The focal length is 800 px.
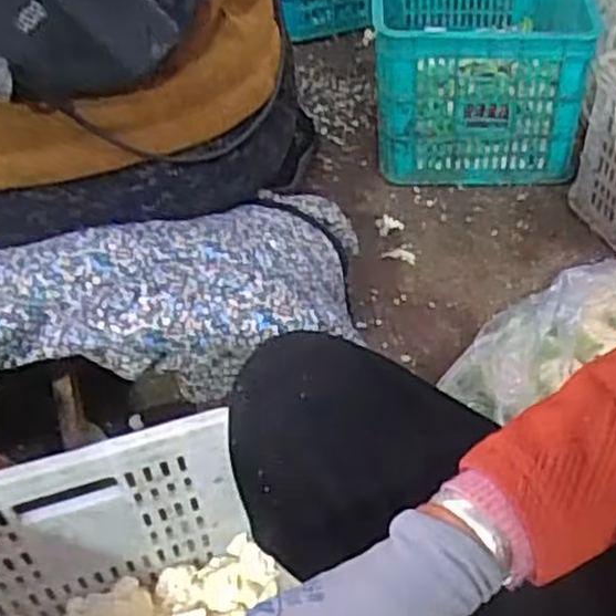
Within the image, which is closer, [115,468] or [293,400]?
[293,400]

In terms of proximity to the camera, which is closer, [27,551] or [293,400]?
[293,400]

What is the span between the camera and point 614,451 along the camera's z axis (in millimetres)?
331

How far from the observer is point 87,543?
0.81m

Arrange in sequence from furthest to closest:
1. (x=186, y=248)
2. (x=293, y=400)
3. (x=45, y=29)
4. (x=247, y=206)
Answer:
(x=247, y=206) > (x=186, y=248) > (x=45, y=29) > (x=293, y=400)

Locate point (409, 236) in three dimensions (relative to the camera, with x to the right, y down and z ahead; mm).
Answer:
(171, -114, 1333)

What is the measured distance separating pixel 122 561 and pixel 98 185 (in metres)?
0.37

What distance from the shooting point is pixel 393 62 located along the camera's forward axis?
51.45 inches

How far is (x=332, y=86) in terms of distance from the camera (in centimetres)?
168.6

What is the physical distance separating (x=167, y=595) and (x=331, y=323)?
0.36 meters

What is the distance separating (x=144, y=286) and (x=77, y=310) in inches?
2.23

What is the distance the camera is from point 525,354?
86.2 centimetres

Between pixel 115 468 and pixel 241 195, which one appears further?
pixel 241 195

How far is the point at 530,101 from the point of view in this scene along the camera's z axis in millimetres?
1325

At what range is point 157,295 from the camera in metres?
0.70

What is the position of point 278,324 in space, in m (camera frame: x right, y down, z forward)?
(-0.022, 0.016, 0.687)

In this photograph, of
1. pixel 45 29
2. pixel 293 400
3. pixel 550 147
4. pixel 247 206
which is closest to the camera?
pixel 293 400

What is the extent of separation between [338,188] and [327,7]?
0.55m

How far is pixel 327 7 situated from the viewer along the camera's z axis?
1.79m

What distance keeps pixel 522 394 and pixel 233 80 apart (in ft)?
1.35

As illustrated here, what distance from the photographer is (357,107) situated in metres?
1.65

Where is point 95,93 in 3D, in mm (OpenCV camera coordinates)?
(-153, -157, 679)

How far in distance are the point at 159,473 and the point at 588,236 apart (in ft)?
2.80
